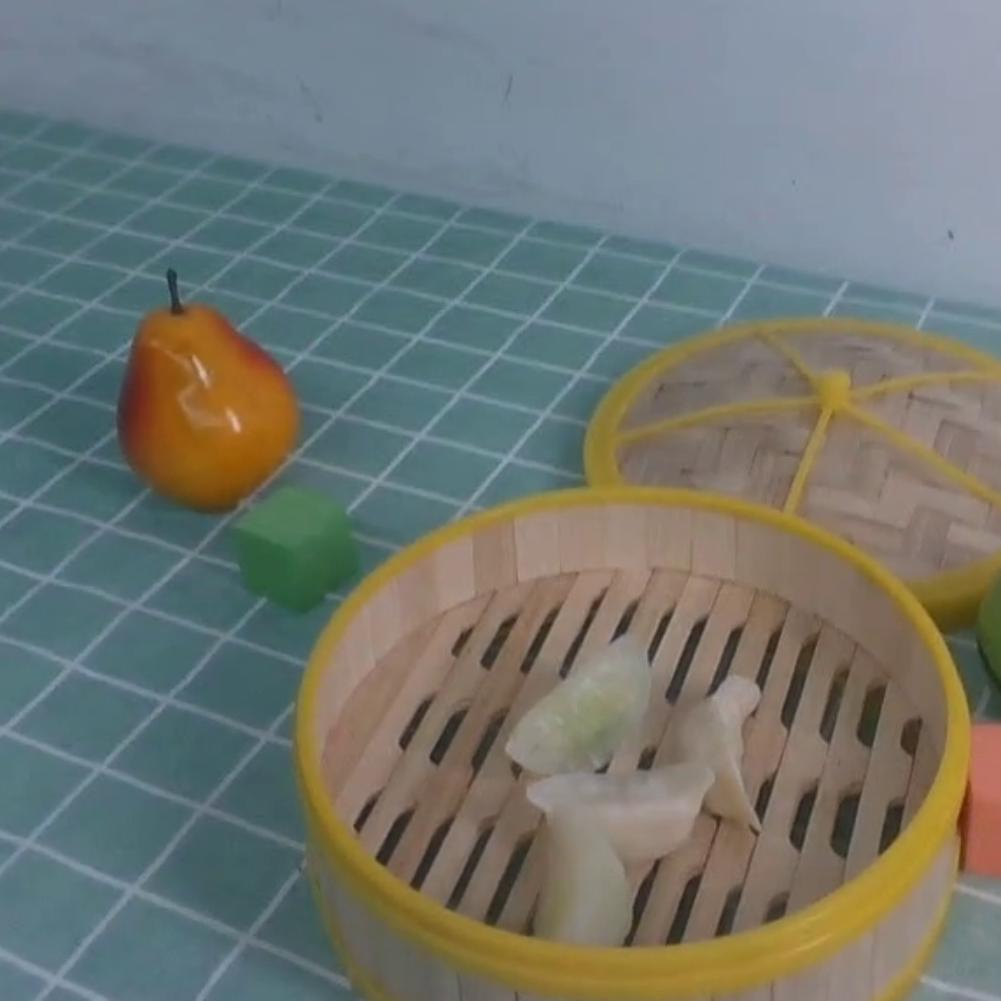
- The glossy pale dumpling at column 576, row 728 length? [meters]
- Probably 0.056 metres.
- Any idea how wide the glossy pale dumpling at column 576, row 728 is? [meters]
- 0.030 metres or so.
- distance camera the glossy pale dumpling at column 576, row 728
[meters]
- Depth: 0.543 metres.
